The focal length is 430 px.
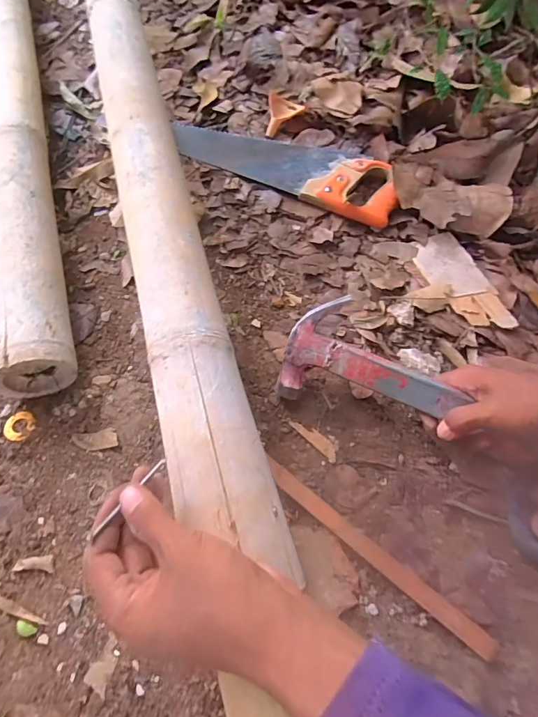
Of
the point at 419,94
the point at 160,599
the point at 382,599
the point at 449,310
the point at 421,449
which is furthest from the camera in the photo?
the point at 419,94

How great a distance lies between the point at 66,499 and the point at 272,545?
22.2 centimetres

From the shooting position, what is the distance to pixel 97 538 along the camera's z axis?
29.4 centimetres

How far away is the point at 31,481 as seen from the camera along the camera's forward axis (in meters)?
0.432

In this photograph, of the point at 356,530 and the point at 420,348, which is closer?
the point at 356,530

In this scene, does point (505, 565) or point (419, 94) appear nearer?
point (505, 565)

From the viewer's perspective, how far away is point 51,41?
0.691 meters

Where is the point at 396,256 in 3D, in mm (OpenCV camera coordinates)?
(168, -145, 585)

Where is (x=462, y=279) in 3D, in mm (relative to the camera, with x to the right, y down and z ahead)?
(241, -109, 569)

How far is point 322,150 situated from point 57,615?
2.090 ft

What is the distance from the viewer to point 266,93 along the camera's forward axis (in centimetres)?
64.1

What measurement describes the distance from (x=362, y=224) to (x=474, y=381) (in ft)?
0.875

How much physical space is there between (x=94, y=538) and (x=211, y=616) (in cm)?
9.5

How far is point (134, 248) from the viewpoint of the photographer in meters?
0.422

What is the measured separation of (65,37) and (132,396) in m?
0.715

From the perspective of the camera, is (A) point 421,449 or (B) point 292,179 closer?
(A) point 421,449

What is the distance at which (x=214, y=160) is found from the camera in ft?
1.986

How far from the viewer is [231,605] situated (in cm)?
25.4

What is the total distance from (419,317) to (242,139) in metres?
0.365

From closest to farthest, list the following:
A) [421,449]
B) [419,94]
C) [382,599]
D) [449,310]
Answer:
[382,599]
[421,449]
[449,310]
[419,94]

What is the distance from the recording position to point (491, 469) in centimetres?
50.0

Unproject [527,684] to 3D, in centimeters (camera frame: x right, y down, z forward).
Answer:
(21.1, 26.5, 43.9)

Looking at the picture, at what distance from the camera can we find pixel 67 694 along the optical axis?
382mm
